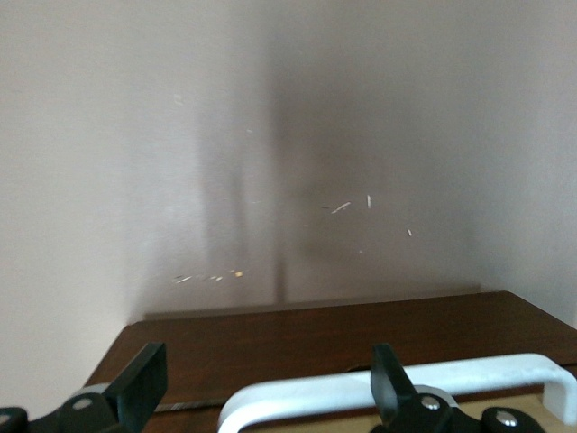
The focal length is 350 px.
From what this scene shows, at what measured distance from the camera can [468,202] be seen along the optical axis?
0.997 ft

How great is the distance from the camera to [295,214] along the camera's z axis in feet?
0.943

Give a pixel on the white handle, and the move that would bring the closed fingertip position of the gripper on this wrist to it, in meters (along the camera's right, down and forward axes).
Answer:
(343,391), offset (0.033, 0.012, -0.014)

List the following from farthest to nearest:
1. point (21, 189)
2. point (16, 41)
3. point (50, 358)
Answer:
1. point (50, 358)
2. point (21, 189)
3. point (16, 41)

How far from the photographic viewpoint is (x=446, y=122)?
11.29 inches

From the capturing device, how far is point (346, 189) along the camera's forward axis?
0.288m

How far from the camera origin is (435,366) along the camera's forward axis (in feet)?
0.517

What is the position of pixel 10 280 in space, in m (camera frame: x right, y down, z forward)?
(-0.220, 0.047, 0.271)

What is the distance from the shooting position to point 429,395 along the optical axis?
0.348 feet

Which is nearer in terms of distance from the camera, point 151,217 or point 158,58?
point 158,58

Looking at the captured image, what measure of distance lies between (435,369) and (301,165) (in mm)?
176

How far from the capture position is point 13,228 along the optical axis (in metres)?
0.264

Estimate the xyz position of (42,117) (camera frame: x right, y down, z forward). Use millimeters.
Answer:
(-179, -74, 250)

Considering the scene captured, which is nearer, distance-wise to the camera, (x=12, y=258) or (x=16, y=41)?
(x=16, y=41)

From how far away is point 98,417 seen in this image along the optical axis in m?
0.099

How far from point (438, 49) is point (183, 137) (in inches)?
8.30

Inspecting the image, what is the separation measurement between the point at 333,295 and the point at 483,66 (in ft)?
0.742

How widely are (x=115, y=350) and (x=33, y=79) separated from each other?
0.200m
